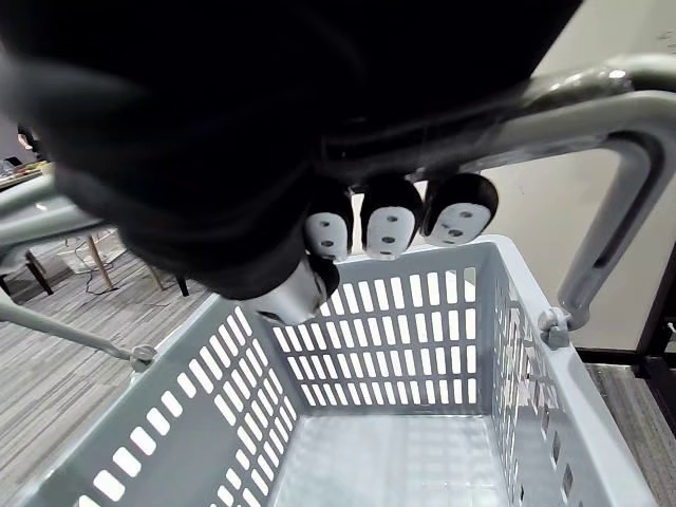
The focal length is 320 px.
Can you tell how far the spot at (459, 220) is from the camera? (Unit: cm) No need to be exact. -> 8 cm
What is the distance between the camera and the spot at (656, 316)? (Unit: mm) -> 730 mm
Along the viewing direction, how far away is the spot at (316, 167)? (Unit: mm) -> 66 mm
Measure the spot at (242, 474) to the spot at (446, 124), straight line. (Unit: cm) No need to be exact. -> 34 cm
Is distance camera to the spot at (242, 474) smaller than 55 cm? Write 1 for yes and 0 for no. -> 1
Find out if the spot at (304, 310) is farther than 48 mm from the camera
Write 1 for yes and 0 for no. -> 1
